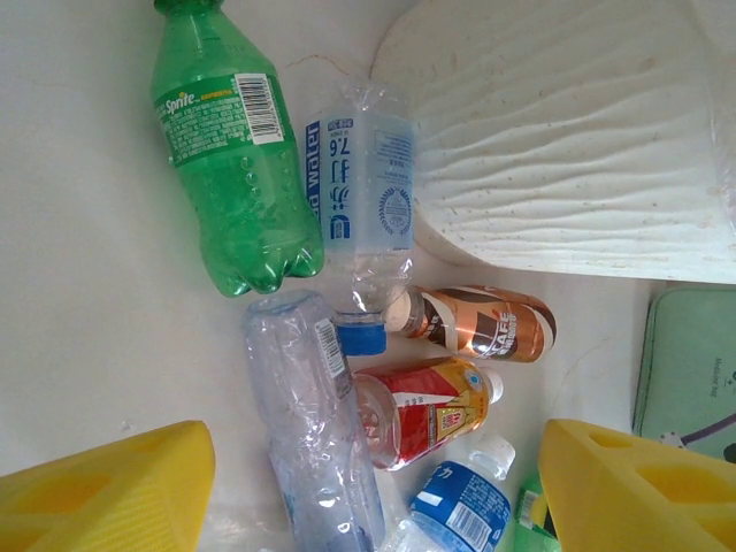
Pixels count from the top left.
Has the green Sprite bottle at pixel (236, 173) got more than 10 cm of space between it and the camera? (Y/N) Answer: Y.
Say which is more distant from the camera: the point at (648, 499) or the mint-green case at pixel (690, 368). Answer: Between the point at (648, 499) and the mint-green case at pixel (690, 368), the more distant from the lens is the mint-green case at pixel (690, 368).
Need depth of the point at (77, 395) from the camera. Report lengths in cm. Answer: The point at (77, 395) is at a depth of 21.0 cm.
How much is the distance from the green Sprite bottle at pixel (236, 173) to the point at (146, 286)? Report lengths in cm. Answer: Between the green Sprite bottle at pixel (236, 173) and the point at (146, 286), the distance is 7.9 cm.
